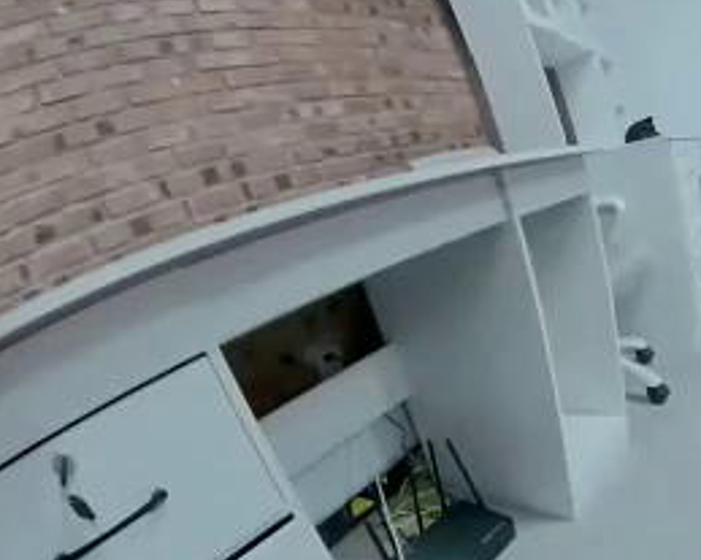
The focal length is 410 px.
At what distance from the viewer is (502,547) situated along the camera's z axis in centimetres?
71.9

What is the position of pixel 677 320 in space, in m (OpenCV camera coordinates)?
(1.159, 0.070, 1.229)

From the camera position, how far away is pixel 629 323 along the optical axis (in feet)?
4.47

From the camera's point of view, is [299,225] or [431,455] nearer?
[299,225]

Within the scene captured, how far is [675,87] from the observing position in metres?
1.97

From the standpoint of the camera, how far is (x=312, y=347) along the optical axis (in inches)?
42.62

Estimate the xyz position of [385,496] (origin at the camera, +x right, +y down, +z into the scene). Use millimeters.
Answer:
(99, 612, 1048)

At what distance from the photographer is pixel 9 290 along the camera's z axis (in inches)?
27.46

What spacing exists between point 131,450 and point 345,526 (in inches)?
33.80

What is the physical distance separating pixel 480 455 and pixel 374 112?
1.07 m

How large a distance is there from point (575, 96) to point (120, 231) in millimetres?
2126

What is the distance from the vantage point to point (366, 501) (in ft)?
3.31

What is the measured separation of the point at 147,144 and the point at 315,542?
2.959 ft

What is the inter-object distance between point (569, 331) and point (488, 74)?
110.9 cm

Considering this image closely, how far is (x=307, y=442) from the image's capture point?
866 mm

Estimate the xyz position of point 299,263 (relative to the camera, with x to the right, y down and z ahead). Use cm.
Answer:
(-5.6, -1.9, 45.7)

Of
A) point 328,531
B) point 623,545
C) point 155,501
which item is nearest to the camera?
point 155,501

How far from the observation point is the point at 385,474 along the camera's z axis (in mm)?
1079

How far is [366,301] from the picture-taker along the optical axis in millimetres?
1204

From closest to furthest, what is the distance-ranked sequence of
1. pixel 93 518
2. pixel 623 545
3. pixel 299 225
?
pixel 93 518 → pixel 299 225 → pixel 623 545

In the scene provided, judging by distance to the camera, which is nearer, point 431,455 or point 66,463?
point 66,463

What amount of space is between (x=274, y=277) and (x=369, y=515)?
864 millimetres

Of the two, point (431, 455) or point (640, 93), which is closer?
point (431, 455)
